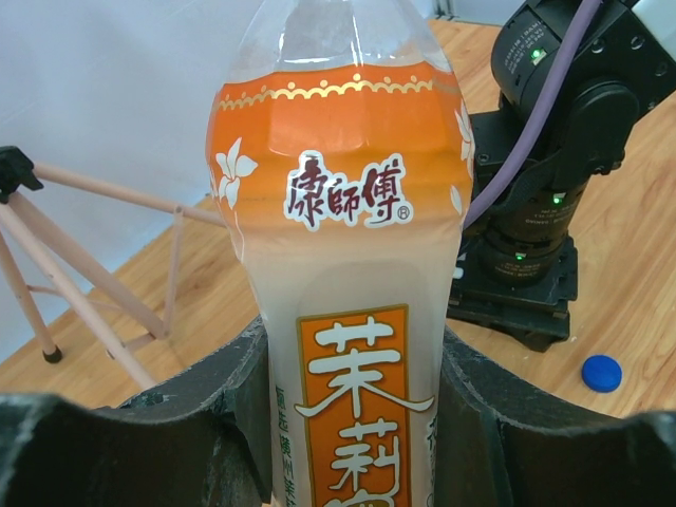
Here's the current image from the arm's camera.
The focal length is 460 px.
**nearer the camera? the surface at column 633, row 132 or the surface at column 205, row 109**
surface at column 633, row 132

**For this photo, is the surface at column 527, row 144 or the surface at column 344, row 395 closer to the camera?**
surface at column 344, row 395

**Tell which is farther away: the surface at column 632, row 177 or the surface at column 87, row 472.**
surface at column 632, row 177

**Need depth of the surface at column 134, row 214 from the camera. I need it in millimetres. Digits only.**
712

